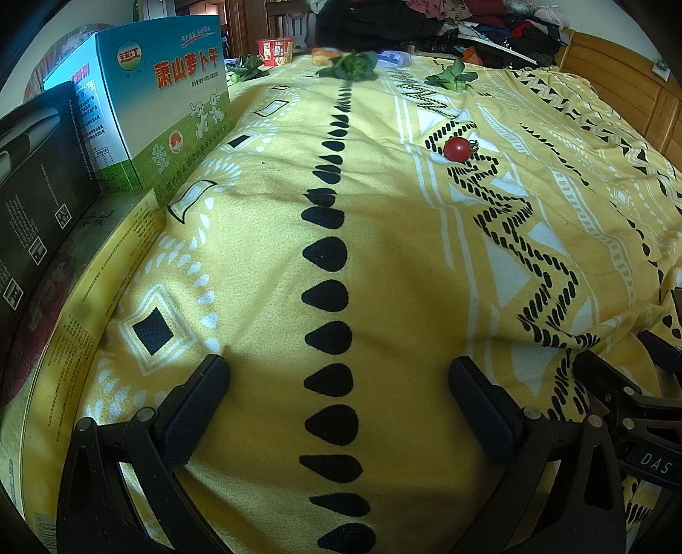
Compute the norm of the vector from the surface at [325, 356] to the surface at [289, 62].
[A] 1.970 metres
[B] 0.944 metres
[B] 0.944 metres
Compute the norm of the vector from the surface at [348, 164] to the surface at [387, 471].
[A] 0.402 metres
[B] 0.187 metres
[B] 0.187 metres
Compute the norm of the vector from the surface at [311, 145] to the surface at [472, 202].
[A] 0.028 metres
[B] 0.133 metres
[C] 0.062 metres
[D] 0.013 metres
[B] 0.133 metres
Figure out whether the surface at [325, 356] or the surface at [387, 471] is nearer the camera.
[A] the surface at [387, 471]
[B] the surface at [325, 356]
[A] the surface at [387, 471]
